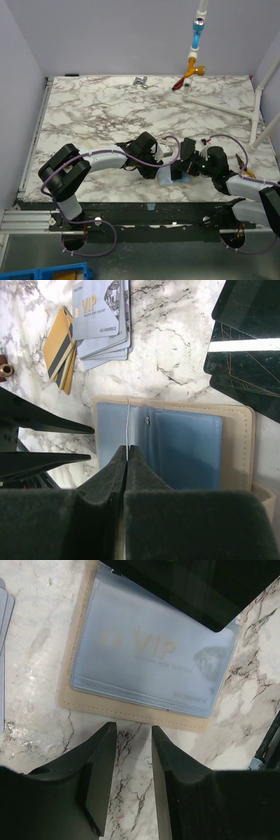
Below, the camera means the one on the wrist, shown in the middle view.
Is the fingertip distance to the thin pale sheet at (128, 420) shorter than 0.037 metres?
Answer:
yes
